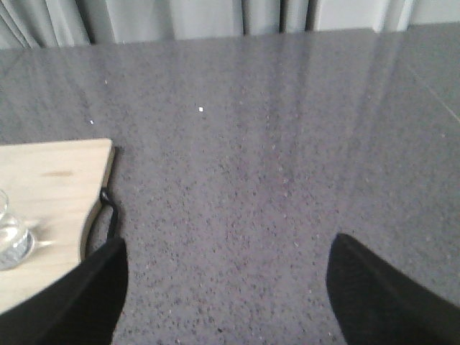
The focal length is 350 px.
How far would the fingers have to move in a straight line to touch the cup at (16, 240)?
It measures 268 millimeters.
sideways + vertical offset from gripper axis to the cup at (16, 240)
Shift 185 millimeters to the left and 98 millimeters down.
